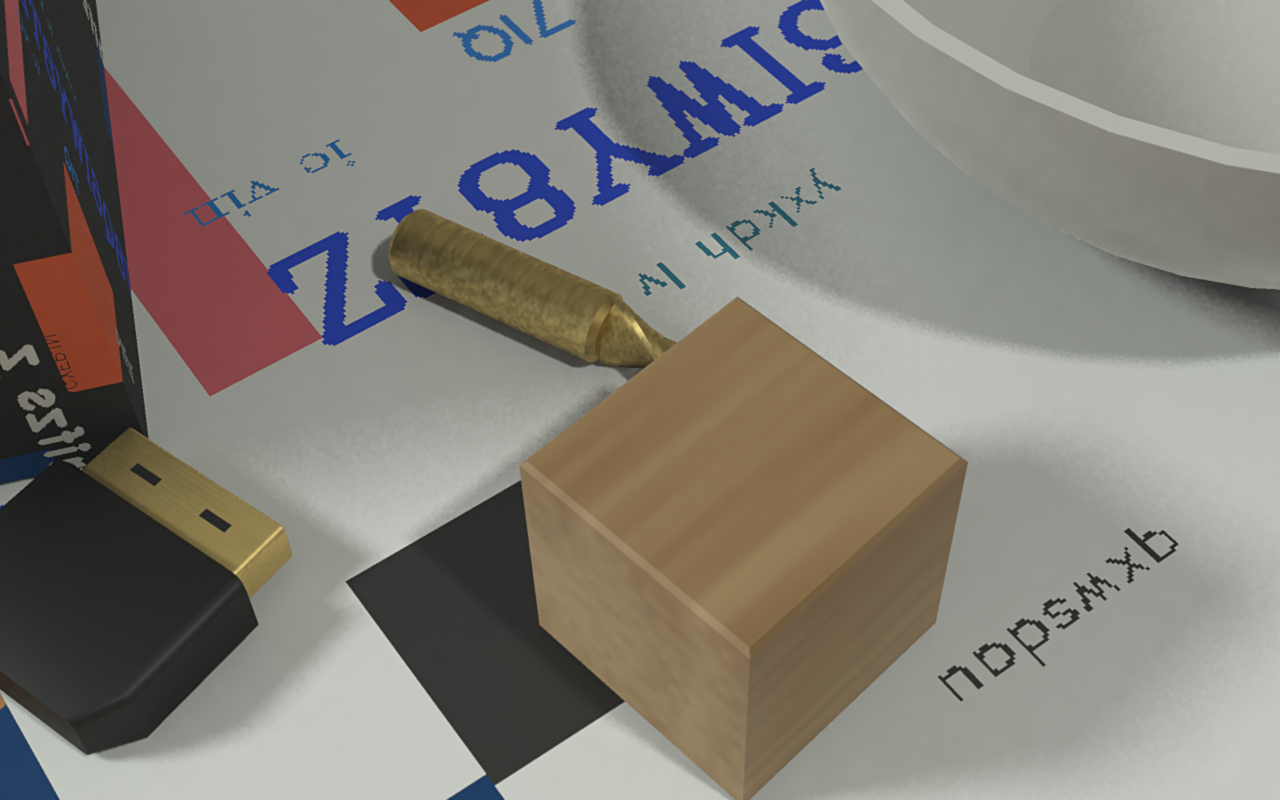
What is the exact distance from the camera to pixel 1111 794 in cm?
21.0

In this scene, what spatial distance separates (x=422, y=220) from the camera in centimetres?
25.6

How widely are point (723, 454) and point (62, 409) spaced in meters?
0.091

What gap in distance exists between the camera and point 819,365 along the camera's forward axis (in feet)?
0.675

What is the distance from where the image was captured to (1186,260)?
0.224m

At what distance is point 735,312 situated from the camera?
0.211m

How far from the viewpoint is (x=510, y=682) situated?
22.1cm

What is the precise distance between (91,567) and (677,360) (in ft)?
0.253

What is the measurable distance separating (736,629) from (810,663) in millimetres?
17

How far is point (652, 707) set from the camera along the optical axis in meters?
0.212

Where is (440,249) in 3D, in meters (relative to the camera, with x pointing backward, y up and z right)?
(-0.253, 0.021, -0.028)

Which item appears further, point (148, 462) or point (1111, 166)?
point (148, 462)

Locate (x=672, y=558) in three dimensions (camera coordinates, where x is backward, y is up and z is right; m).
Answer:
(-0.190, -0.017, 0.003)

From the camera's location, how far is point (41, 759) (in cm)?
21.6

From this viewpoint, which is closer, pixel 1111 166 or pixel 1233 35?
pixel 1111 166

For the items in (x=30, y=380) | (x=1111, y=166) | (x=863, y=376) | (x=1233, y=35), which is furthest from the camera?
(x=1233, y=35)

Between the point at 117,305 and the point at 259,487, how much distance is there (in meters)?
0.032
